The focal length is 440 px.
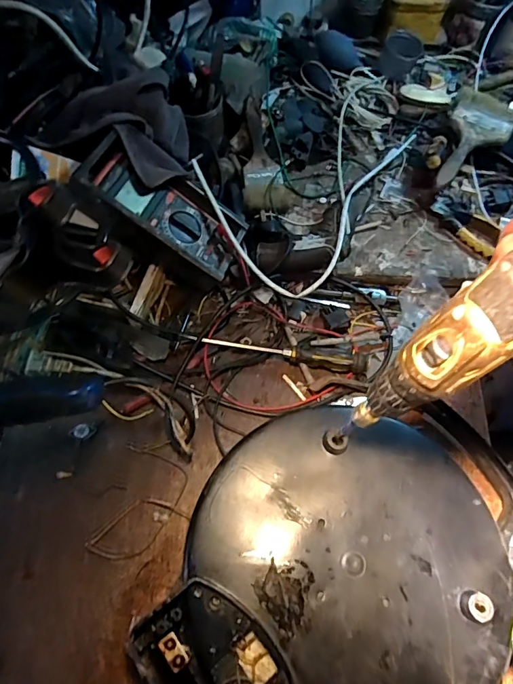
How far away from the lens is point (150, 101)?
534 millimetres

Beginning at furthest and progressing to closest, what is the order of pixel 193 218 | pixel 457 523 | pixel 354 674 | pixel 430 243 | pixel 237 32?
pixel 237 32, pixel 430 243, pixel 193 218, pixel 457 523, pixel 354 674

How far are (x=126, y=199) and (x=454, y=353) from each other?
1.345 feet

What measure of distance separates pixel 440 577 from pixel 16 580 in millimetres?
426

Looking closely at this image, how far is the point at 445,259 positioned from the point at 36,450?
58.7cm

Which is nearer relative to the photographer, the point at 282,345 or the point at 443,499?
the point at 443,499

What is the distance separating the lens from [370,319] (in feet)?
2.019

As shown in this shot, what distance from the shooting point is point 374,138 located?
715 millimetres

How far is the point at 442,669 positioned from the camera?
15.14 inches

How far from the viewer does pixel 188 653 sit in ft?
1.328

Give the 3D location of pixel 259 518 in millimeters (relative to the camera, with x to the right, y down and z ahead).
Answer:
(3, 173, 432)

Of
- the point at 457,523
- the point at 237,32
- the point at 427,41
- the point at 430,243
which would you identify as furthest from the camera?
the point at 427,41

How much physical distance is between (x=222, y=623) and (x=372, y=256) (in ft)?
1.574

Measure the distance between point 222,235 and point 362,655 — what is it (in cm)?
46.9

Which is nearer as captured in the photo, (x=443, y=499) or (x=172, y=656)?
(x=172, y=656)

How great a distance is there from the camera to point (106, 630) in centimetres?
44.2

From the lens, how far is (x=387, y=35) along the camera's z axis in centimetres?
77.5

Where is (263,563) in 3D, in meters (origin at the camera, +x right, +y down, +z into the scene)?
(0.007, 0.207, 0.412)

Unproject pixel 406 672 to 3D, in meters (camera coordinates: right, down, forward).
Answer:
(0.130, 0.286, 0.382)

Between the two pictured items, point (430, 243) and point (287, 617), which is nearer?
point (287, 617)

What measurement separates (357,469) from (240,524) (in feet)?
0.430

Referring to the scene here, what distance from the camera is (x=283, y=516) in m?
0.433

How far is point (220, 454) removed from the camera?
20.53 inches
